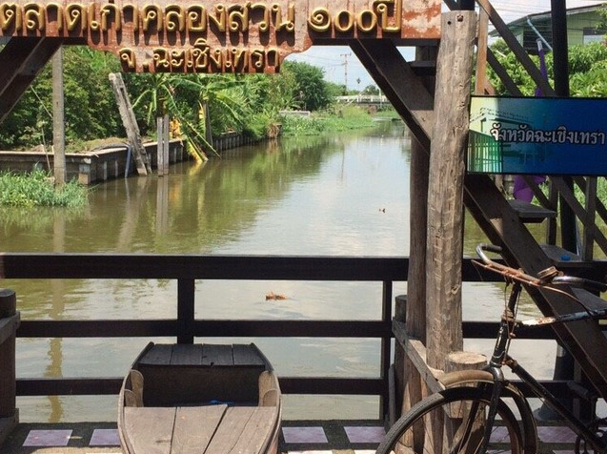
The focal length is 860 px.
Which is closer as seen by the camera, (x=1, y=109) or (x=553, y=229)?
(x=1, y=109)

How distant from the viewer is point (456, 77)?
4.47m

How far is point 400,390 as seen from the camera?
581 centimetres

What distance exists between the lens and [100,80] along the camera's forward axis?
32102 millimetres

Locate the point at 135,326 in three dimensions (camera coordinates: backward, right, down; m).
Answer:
(-5.96, -1.16, 0.69)

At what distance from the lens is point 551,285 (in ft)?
13.2

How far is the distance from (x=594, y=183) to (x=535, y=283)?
168 cm

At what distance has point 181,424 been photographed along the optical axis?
15.4ft

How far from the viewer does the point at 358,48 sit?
16.0 feet

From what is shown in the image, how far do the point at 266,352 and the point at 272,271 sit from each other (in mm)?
4253

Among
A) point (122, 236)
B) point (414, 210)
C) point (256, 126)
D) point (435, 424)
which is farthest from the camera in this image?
point (256, 126)

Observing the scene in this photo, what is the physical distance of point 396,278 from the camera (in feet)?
19.8

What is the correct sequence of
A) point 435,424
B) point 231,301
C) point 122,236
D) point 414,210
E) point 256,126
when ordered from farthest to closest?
point 256,126, point 122,236, point 231,301, point 414,210, point 435,424

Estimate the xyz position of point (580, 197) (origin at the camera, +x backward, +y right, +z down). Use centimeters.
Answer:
(-1882, 589, -63)

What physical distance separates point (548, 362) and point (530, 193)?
3.35 m

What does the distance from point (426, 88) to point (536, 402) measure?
12.0 feet

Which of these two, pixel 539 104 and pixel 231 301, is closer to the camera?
pixel 539 104

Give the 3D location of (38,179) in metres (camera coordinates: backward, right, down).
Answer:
(-23.42, -7.32, -1.30)

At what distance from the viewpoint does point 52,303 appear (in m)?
12.6

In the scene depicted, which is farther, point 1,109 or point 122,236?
point 122,236

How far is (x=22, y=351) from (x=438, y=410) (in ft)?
23.5

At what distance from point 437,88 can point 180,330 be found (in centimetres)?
258

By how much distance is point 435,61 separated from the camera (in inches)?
208
